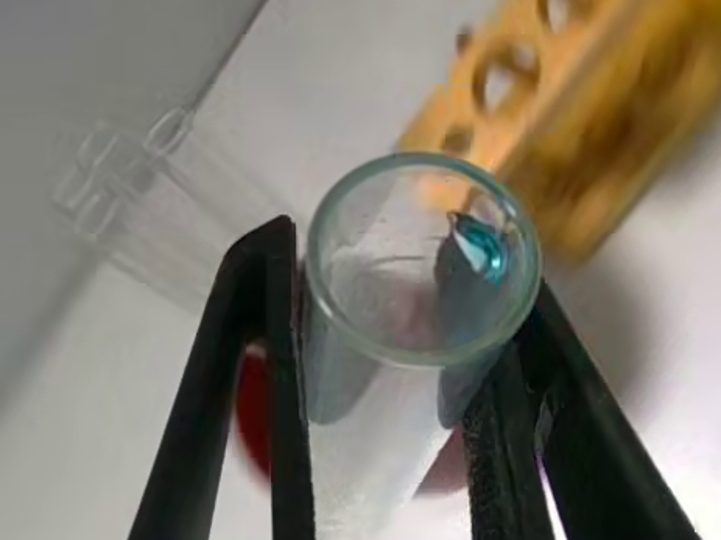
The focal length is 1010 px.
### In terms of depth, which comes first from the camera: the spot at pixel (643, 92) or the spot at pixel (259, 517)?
spot at pixel (643, 92)

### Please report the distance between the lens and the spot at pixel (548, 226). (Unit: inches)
14.3

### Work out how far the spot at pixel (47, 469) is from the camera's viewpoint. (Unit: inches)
21.6

